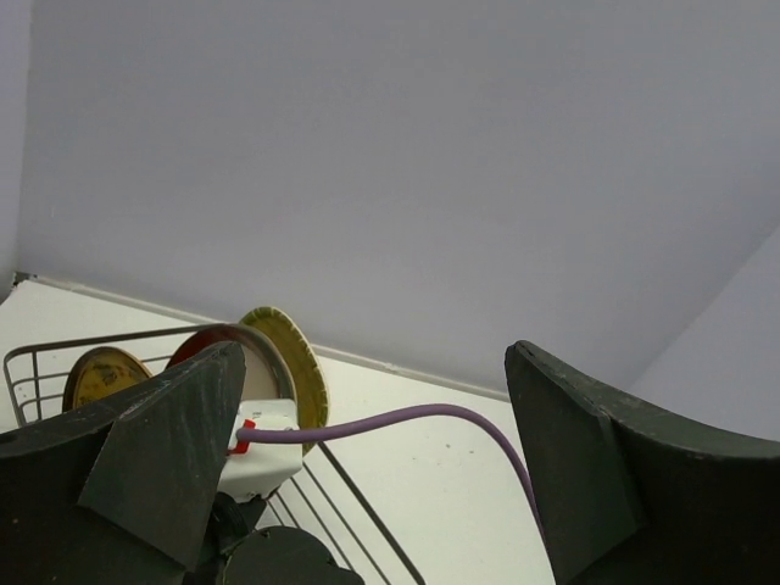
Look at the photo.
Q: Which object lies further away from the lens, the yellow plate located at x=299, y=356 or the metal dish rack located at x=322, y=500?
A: The metal dish rack
